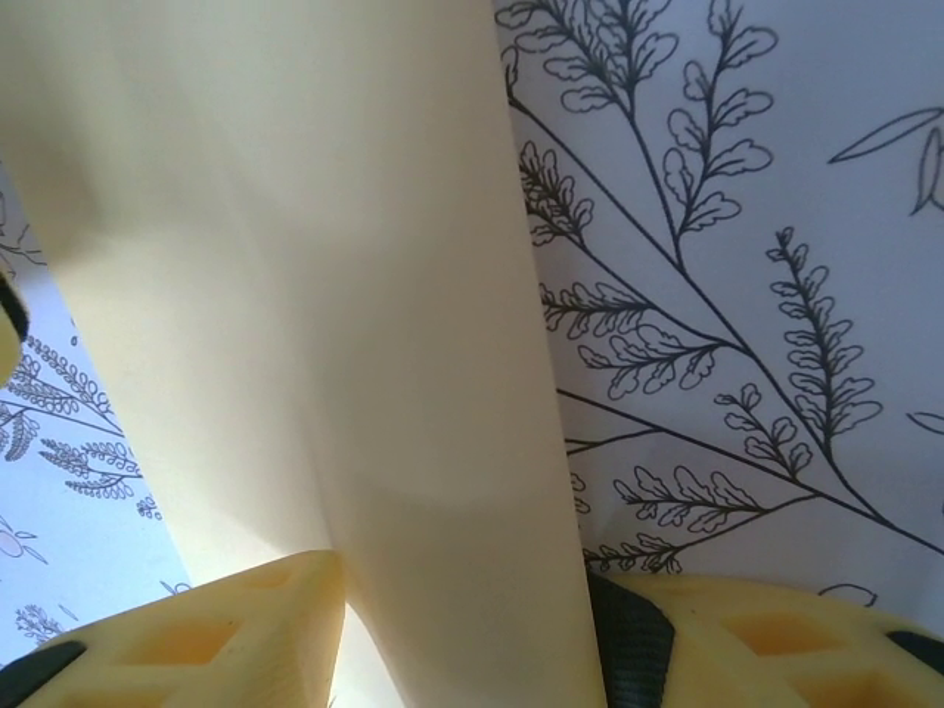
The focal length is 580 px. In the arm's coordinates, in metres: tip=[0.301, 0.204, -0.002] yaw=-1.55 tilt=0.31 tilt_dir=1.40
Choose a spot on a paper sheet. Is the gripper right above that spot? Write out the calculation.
Paper sheet: at (273, 198)
Going straight down, the gripper lands at: (483, 573)
Error right in the image ≈ -0.026 m
Error up in the image ≈ 0.060 m
Image right, in the arm's axes = (cos(yaw), sin(yaw)) = (cos(-1.55), sin(-1.55)) = (0.021, -1.000)
Image up, in the arm's axes = (-sin(yaw), cos(yaw)) = (1.000, 0.021)
Move = error right × image right + error up × image up = -0.026 × (0.021, -1.000) + 0.060 × (1.000, 0.021) = (0.059, 0.027) m
Target = tip + move = (0.301, 0.204) + (0.059, 0.027) = (0.360, 0.231) m
Length of the move = √(0.059² + 0.027²) = 0.065 m
Lined up (within 0.02 m)? 0.065 ≥ 0.02, so no
